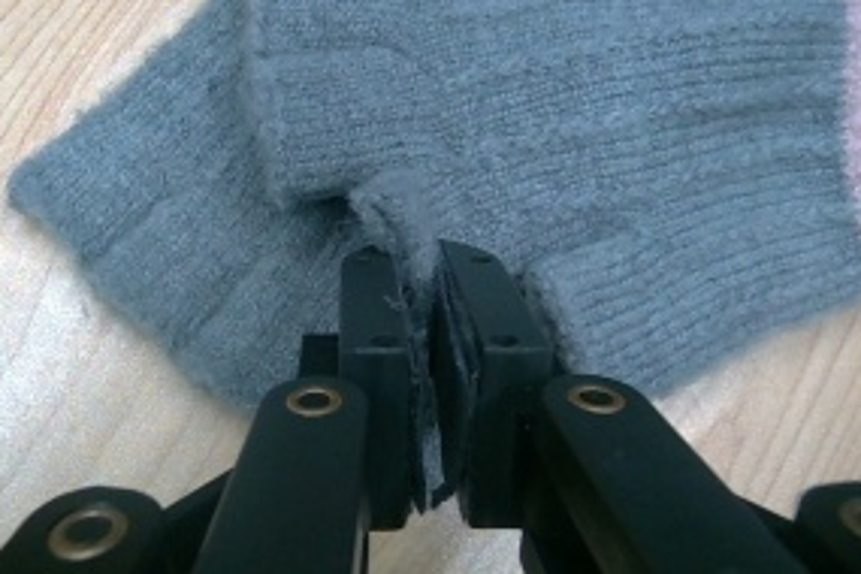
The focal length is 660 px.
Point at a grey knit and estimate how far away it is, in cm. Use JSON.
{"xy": [560, 107], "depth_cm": 12.3}
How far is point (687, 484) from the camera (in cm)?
6.1
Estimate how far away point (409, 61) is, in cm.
12.0
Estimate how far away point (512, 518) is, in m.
0.08
